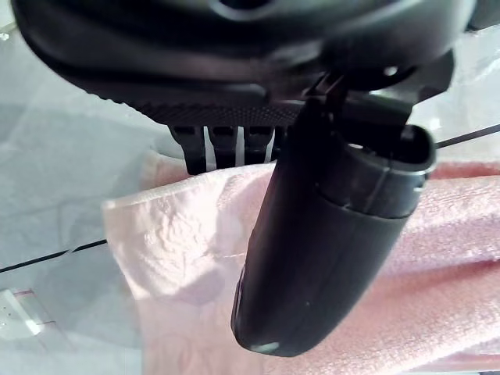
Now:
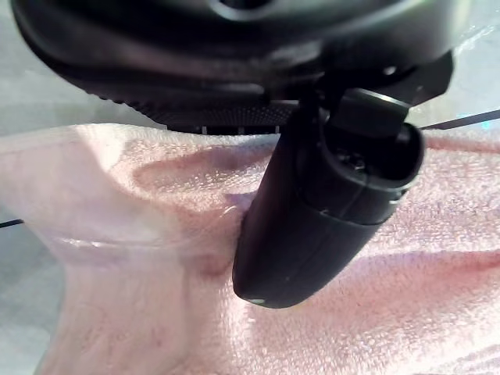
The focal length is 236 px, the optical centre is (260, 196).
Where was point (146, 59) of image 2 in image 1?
on the gripper
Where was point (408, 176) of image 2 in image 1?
on the gripper
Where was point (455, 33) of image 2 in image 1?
on the gripper
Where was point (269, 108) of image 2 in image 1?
on the gripper
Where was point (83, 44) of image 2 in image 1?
on the gripper
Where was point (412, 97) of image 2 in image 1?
on the gripper
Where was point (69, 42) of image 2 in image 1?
on the gripper
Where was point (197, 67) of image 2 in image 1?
on the gripper
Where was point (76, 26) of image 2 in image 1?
on the gripper
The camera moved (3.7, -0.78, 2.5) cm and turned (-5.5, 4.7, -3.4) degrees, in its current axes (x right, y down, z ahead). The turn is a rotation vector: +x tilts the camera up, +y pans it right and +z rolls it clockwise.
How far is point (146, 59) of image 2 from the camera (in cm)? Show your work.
In image 1: it moves with the camera, so can't triangulate
Depth ~ 4.4 cm
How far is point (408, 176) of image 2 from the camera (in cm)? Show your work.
In image 1: it moves with the camera, so can't triangulate
Depth ~ 4.9 cm
